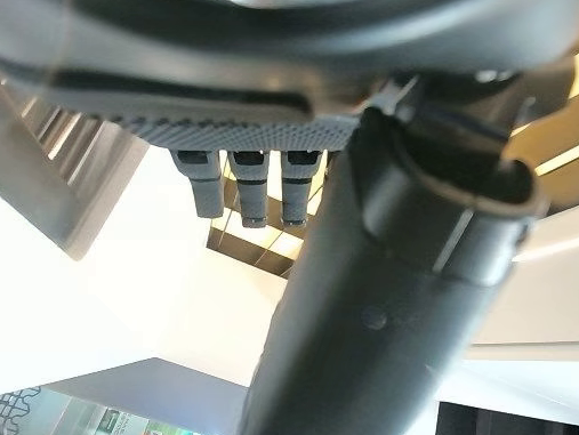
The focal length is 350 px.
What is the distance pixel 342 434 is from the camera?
0.230 ft

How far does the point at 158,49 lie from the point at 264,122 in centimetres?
2.4

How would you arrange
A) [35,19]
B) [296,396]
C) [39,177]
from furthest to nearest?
[39,177] > [296,396] > [35,19]

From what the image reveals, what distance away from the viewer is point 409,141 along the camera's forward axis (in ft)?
0.18

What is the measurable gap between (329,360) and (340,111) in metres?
0.05

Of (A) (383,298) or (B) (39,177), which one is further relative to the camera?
(B) (39,177)

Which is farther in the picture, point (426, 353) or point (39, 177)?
point (39, 177)

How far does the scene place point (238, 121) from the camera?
0.242ft

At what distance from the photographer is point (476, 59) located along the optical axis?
0.174 ft

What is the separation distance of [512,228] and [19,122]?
0.18m

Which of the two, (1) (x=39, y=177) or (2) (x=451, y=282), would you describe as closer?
(2) (x=451, y=282)

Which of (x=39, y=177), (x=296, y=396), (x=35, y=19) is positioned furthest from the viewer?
(x=39, y=177)

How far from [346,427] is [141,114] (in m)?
0.07

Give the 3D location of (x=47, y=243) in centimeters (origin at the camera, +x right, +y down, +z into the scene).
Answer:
(-13.0, 1.5, 18.8)

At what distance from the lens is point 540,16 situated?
4.8cm

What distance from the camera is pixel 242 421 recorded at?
0.09 meters

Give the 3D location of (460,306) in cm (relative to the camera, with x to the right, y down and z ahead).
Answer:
(2.9, 1.5, 5.8)

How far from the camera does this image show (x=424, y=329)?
0.06m

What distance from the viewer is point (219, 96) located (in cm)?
6.3

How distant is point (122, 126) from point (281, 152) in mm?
63

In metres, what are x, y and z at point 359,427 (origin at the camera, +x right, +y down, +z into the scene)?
(0.015, 0.044, 0.069)

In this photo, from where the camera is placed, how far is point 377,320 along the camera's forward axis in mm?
59
